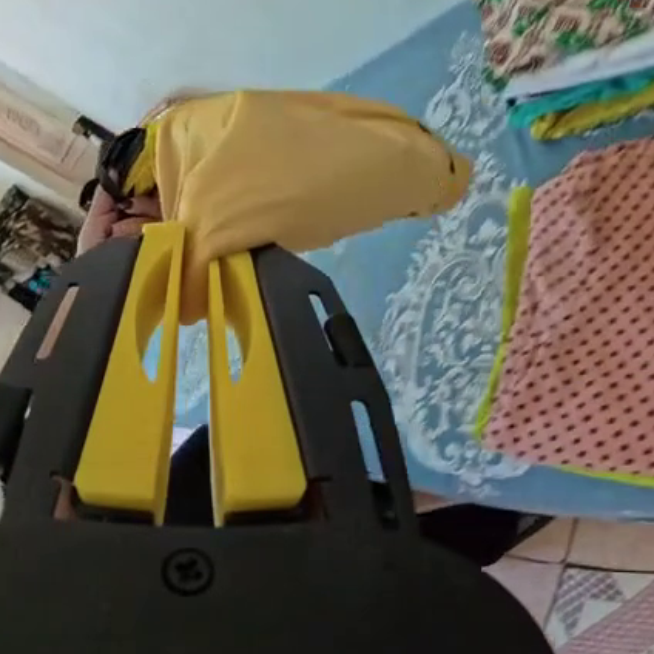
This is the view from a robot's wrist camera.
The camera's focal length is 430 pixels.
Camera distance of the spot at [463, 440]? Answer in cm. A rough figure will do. It's about 56 cm away.
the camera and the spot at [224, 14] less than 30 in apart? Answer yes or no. No.
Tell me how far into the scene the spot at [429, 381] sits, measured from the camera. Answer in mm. The camera is 636 mm from the spot at [429, 381].
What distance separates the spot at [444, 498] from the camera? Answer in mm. 566 mm or so.
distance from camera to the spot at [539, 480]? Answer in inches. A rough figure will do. The camera is 19 in from the spot at [539, 480].
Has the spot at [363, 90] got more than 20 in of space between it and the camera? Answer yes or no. Yes.
